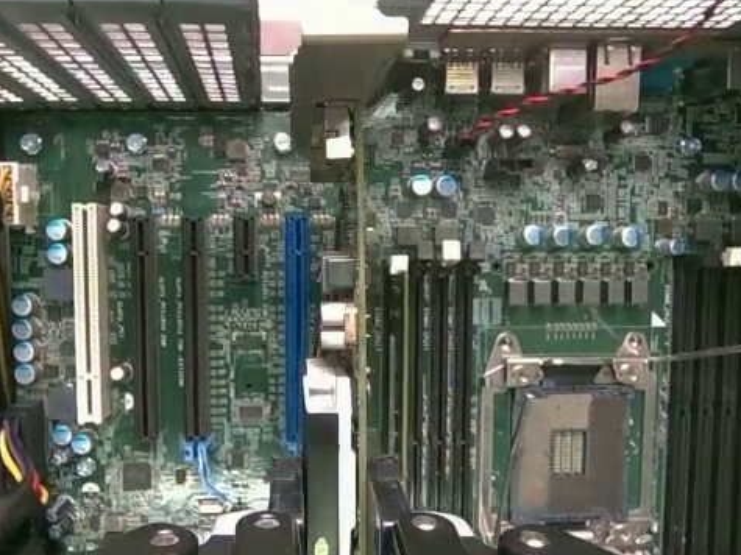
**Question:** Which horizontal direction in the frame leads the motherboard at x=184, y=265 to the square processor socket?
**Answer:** right

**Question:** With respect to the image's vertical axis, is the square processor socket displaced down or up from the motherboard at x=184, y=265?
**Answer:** down

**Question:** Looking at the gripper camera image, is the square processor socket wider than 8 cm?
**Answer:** No.

